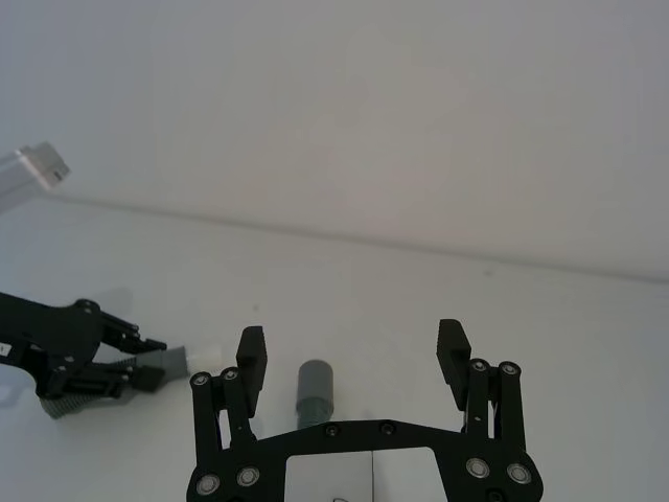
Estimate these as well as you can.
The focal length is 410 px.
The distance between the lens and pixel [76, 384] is 285mm.
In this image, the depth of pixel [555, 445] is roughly 314mm.
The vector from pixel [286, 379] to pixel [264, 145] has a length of 287mm.
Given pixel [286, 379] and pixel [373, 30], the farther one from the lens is pixel [373, 30].
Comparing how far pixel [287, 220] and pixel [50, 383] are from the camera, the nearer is pixel [50, 383].
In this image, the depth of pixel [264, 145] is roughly 504mm.
